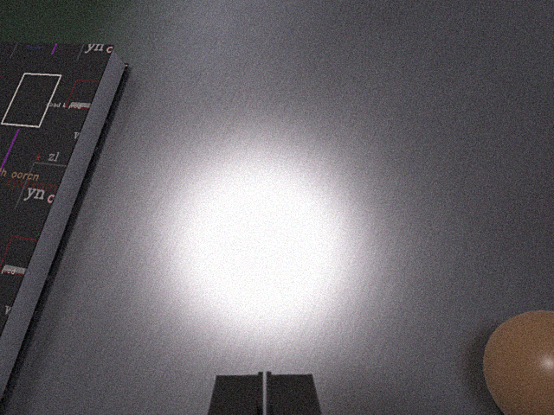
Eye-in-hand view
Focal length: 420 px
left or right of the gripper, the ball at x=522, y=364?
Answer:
Confirmed: right.
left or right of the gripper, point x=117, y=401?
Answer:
Confirmed: left.
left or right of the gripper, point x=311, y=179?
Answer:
Confirmed: right.
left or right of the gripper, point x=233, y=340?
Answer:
Confirmed: left.
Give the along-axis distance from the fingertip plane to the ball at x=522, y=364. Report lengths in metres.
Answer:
Something like 0.04 metres.
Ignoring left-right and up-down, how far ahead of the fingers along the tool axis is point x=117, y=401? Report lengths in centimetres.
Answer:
Point x=117, y=401 is 11 centimetres ahead.
